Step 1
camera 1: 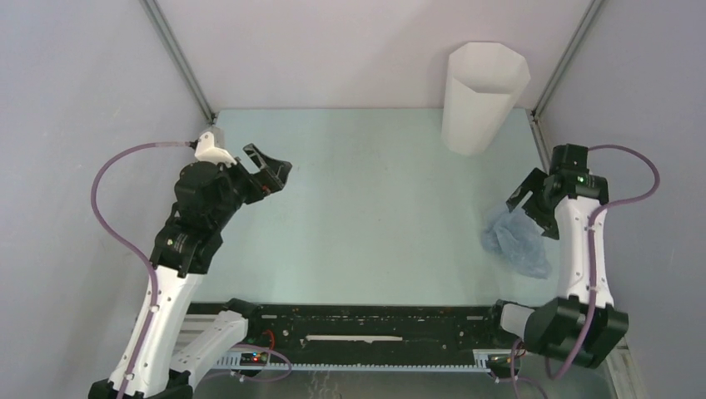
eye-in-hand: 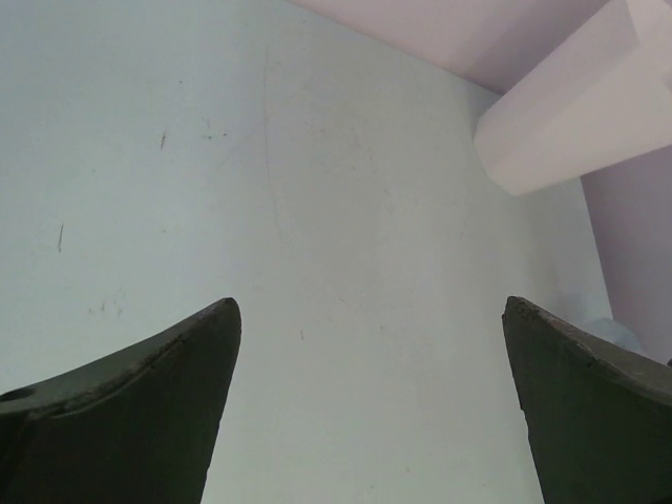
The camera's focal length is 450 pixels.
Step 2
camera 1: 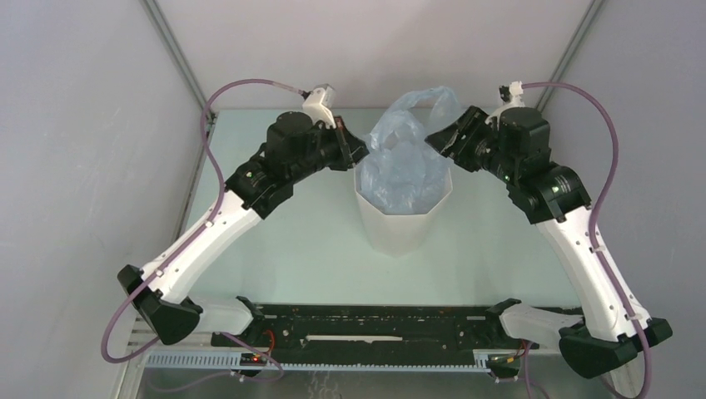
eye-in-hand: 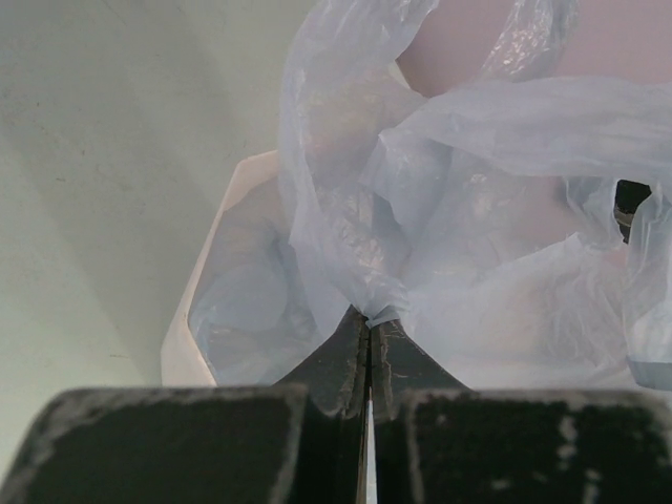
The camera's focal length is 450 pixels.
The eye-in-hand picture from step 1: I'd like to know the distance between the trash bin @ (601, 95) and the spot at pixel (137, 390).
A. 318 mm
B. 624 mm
B.
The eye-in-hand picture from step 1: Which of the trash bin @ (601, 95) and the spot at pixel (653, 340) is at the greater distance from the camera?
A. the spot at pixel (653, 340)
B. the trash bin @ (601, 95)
A.
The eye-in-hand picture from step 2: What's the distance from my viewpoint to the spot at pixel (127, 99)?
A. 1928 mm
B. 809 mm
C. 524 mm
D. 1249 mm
C.
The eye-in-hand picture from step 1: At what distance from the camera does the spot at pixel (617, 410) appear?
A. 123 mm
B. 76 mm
B.
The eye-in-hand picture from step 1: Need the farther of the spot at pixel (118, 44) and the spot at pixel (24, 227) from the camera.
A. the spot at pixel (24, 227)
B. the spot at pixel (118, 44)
B.
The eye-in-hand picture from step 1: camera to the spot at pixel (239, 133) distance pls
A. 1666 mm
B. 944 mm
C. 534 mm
C.
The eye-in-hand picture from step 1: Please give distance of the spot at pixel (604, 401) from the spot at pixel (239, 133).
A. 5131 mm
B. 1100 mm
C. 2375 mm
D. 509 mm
D.
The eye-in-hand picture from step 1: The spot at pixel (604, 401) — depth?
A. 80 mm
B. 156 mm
A.
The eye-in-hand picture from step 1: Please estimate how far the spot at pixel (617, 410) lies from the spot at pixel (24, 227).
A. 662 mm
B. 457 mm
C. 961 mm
B.
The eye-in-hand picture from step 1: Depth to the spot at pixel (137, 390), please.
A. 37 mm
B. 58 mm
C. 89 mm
C.
